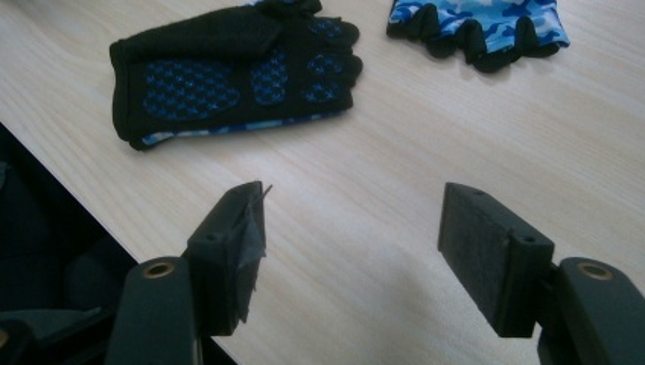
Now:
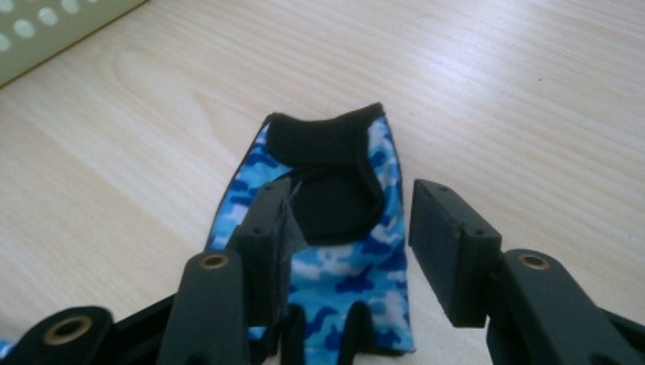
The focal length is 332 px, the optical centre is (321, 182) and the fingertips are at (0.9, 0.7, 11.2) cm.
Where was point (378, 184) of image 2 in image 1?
out of view
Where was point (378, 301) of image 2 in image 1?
[538, 17]
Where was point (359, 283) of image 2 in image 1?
[521, 10]
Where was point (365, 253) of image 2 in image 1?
out of view
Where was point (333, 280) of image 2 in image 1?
[502, 6]
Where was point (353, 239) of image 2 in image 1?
out of view
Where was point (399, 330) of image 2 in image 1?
[557, 30]
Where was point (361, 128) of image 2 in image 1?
out of view
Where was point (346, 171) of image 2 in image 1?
out of view
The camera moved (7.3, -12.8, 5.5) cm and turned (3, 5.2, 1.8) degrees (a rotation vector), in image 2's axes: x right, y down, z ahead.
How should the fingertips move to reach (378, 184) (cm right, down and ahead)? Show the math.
Match in image 1: out of view, so can't triangulate
Estimated depth ≈ 14.9 cm
Right of the camera = (x − centre x) × depth ÷ focal length = (378 − 321) × 14.9 ÷ 332 = 2.6 cm
Down from the camera = (y − centre y) × depth ÷ focal length = (184 − 182) × 14.9 ÷ 332 = 0.1 cm
From the fingertips = (right, down, depth) − fingertips = (2.6, 0.1, 14.9) − (0.9, 0.7, 11.2) = (1.7, -0.6, 3.7) cm
Between the fingers? no
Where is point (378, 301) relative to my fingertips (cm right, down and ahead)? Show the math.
Match in image 1: (538, 17)
Lens distortion: small
Corrected for the turn = (538, 17) rotated by (-3, -5.2, -1.8) degrees = (488, 40)
Parallax in y = 40 − 301 = -261 px
Pixels from centre = 40 − 182 = -142 px
Depth = (focal length × move down − pixels from centre × move ahead) ÷ parallax = (332 × (-12.8) − (-142) × 5.5) ÷ (-261) = (-4249.6 − (-781)) ÷ (-261) = -3468.6 ÷ (-261) = 13.3 cm
Right of the camera = (x − centre x) × depth ÷ focal length = (378 − 321) × 13.3 ÷ 332 = 2.3 cm
Down from the camera = (y − centre y) × depth ÷ focal length = (301 − 182) × 13.3 ÷ 332 = 4.8 cm
From the fingertips = (right, down, depth) − fingertips = (2.3, 4.8, 13.3) − (0.9, 0.7, 11.2) = (1.4, 4.1, 2.1) cm
Between the fingers? no
